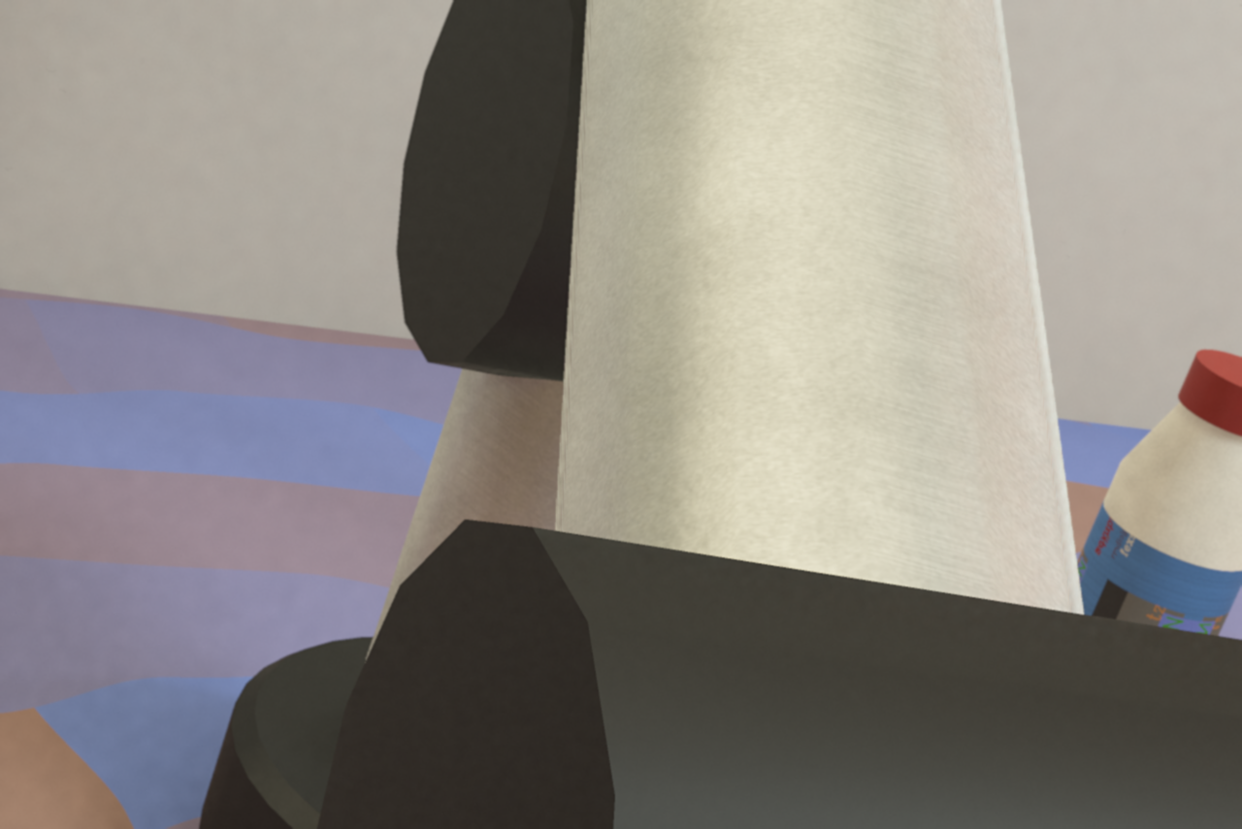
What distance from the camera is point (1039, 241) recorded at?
99.8 cm

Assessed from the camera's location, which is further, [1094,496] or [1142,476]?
[1094,496]

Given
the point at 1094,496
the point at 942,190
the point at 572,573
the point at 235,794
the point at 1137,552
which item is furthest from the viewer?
the point at 1094,496

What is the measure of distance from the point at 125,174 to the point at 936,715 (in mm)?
594

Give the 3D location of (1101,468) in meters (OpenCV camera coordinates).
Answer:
(0.182, 0.020, 1.008)

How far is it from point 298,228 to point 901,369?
0.556 m

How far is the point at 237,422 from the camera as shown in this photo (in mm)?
786

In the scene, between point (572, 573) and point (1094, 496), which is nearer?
point (572, 573)

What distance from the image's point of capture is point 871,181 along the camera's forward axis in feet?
1.132

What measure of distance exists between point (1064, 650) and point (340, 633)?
1.376 feet

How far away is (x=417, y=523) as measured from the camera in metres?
0.549

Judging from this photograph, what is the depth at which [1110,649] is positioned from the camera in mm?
291

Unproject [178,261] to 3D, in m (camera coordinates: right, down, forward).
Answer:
(-0.140, -0.048, 0.843)

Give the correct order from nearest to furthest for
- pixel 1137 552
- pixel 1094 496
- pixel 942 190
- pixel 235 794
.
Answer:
pixel 942 190, pixel 235 794, pixel 1137 552, pixel 1094 496

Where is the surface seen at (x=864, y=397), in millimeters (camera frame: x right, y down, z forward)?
(29, -2, 314)

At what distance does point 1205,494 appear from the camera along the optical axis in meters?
0.720

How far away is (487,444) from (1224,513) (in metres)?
0.272

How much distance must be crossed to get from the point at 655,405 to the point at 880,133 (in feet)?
0.184

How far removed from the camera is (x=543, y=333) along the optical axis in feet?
1.612

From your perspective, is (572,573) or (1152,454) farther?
(1152,454)

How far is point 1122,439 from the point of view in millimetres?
1049

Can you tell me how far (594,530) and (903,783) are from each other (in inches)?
2.81

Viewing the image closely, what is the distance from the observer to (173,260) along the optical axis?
842 millimetres
